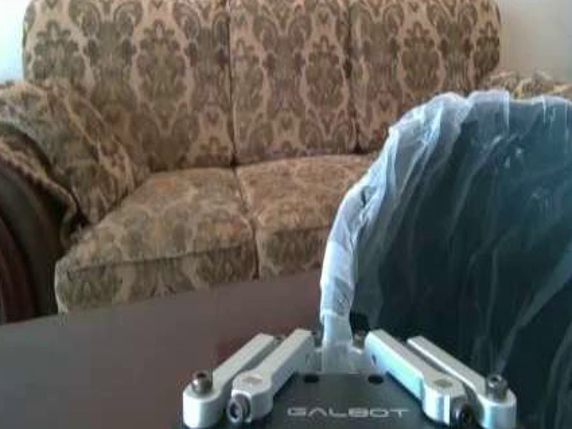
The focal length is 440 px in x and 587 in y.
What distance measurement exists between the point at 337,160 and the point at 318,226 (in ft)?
1.600

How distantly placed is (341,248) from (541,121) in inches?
5.78

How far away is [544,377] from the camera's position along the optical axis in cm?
29.7

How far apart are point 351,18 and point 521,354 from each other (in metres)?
1.717

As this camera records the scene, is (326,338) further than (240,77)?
No

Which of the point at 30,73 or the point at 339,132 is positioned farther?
the point at 339,132

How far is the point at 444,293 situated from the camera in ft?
0.996

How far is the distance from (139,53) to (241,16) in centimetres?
41.3

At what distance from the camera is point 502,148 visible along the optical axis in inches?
10.86

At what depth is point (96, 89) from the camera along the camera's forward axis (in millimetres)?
1637

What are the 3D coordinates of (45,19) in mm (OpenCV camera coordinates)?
(-868, -529, 1590)

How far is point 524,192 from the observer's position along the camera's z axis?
0.281 metres

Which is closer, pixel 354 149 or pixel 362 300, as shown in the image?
pixel 362 300

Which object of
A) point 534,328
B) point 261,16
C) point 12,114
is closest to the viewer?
point 534,328

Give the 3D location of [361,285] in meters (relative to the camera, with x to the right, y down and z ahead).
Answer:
(0.044, 0.031, 0.260)

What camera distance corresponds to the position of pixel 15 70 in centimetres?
185.0

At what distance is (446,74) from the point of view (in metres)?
1.909

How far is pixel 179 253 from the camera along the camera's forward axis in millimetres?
1219

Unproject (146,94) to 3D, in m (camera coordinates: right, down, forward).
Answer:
(-0.532, -0.344, 1.676)

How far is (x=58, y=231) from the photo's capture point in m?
1.231

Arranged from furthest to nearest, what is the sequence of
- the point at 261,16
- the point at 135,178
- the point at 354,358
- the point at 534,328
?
the point at 261,16
the point at 135,178
the point at 534,328
the point at 354,358

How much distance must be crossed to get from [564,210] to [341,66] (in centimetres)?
164.7

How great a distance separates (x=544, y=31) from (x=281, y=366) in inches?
108.86
